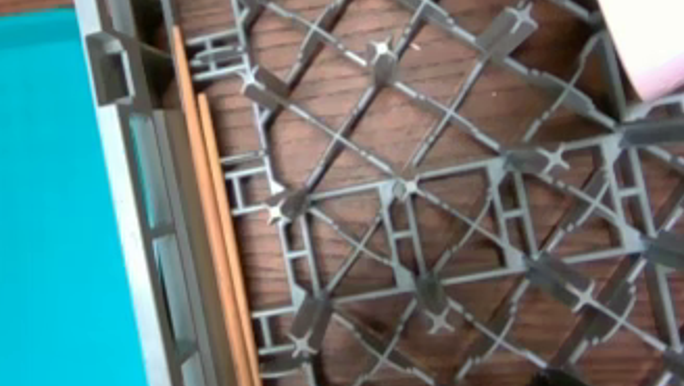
<question>camera to the point at x=334, y=182 distance pls
a: 13.5 inches b: 8.9 inches c: 20.7 inches</question>
<answer>a: 13.5 inches</answer>
<question>How far apart, point to point, are the point at x=290, y=34 and the point at x=597, y=82?
a: 3.9 inches b: 8.7 inches c: 5.8 inches d: 2.6 inches</question>
<answer>c: 5.8 inches</answer>
<question>How far off is the point at x=591, y=94 from whoever took this picture?
a: 6.8 inches b: 1.8 inches c: 3.5 inches d: 13.1 inches</question>
<answer>d: 13.1 inches</answer>
<question>Can you tell me which is farther away, the point at x=670, y=3 or the point at x=290, y=34?
a: the point at x=290, y=34 b: the point at x=670, y=3</question>
<answer>a: the point at x=290, y=34</answer>
<question>How much is the distance from the point at x=591, y=94 to the point at x=299, y=140?
a: 5.5 inches b: 11.5 inches</question>
<answer>a: 5.5 inches</answer>
